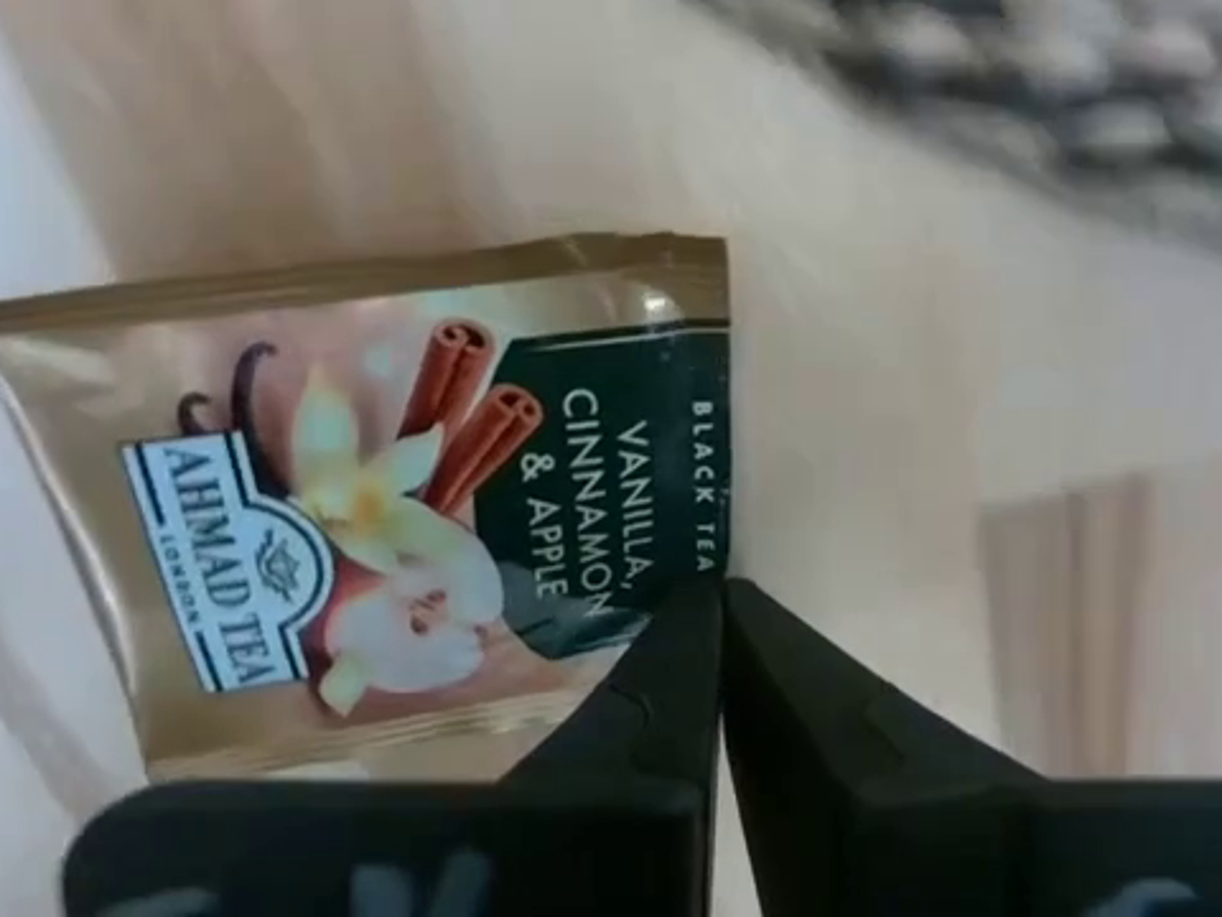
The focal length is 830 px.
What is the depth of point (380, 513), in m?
0.092
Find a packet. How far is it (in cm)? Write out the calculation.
Position in the image: (383, 457)
Opposite edges: (70, 542), (730, 470)
Apparent size = sqrt((730 - 70)^2 + (542 - 470)^2) = 664 px
True size ≈ 7.3 cm
Distance = focal length * true size / apparent size = 830 * 7.3 / 664 = 9.1 cm
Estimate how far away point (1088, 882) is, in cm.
3.7
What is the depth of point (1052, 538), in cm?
10.8
